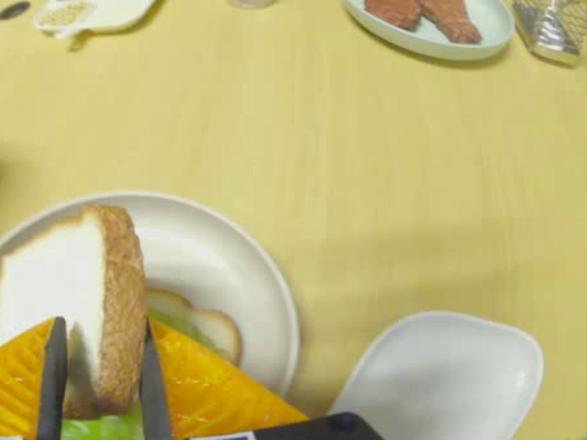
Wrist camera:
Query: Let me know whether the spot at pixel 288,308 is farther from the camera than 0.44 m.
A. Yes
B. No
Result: B. No
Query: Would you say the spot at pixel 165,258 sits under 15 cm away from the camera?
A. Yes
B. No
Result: B. No
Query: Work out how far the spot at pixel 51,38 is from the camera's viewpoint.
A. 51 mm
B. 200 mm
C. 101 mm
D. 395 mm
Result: D. 395 mm
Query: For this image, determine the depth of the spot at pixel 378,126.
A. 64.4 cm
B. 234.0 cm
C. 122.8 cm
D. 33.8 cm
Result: D. 33.8 cm
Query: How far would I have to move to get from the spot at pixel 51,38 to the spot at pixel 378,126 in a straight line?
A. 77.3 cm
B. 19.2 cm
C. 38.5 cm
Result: C. 38.5 cm
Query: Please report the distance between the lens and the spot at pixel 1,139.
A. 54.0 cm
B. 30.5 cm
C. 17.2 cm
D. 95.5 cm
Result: B. 30.5 cm
